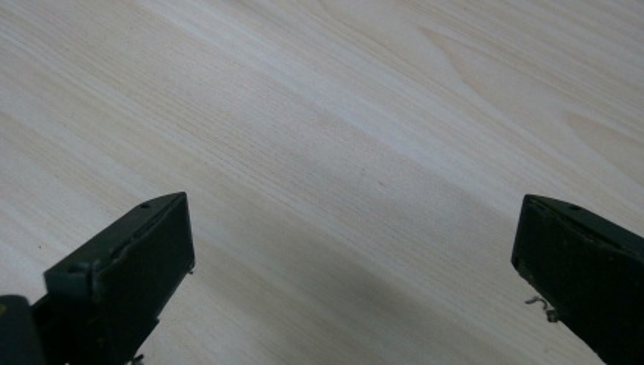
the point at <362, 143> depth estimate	158 mm
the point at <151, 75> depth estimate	161 mm
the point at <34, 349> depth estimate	46 mm
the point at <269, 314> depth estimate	137 mm
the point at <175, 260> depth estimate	81 mm
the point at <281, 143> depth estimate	156 mm
